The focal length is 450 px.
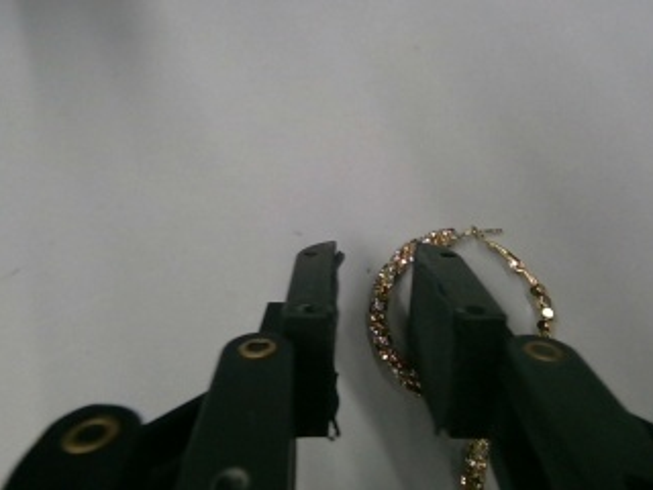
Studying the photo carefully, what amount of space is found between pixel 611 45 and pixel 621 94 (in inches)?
0.69

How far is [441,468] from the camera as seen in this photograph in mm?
102

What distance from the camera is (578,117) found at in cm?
12.5

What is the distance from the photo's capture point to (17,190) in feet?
0.485

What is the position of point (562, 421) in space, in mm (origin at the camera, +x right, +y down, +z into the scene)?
(29, 21, 53)

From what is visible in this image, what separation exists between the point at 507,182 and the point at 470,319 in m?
0.067

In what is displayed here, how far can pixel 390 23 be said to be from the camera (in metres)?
0.147

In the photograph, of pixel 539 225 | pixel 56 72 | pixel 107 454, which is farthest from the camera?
pixel 56 72

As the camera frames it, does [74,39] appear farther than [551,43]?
Yes

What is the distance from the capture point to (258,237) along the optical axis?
0.128 m

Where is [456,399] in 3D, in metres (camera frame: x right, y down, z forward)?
(0.021, 0.025, 0.071)

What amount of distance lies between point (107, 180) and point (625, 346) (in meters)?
0.154

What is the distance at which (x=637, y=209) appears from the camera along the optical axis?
11.4 cm

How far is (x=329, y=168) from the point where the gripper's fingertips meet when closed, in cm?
3.7

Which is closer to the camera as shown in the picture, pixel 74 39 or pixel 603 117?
pixel 603 117

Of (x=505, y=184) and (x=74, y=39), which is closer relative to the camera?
(x=505, y=184)

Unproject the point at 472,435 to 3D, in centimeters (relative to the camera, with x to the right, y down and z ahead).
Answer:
(2.4, 3.2, 7.3)

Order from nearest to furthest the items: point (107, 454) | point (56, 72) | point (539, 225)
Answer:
point (107, 454), point (539, 225), point (56, 72)

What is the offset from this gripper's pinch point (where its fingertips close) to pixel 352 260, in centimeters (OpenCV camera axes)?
(-0.3, -0.2, 0.9)

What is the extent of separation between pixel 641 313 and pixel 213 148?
127mm

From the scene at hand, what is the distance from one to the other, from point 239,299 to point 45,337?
59 millimetres

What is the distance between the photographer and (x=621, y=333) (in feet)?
0.345

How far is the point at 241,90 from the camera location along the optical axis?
147mm

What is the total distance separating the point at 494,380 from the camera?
2.76 inches

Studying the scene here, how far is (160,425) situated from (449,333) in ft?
0.150

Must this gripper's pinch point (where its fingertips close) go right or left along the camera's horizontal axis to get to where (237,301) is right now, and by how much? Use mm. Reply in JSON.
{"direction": "left", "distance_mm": 34}

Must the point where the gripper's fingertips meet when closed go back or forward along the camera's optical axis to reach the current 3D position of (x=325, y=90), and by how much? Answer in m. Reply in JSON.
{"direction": "forward", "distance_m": 0.029}
